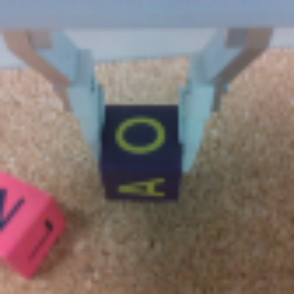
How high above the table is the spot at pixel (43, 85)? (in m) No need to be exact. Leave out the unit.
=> 0.00
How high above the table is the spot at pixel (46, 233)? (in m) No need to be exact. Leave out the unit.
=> 0.02
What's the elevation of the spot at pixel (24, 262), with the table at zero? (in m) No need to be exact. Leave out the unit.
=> 0.02
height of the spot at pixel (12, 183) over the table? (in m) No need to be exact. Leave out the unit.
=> 0.04
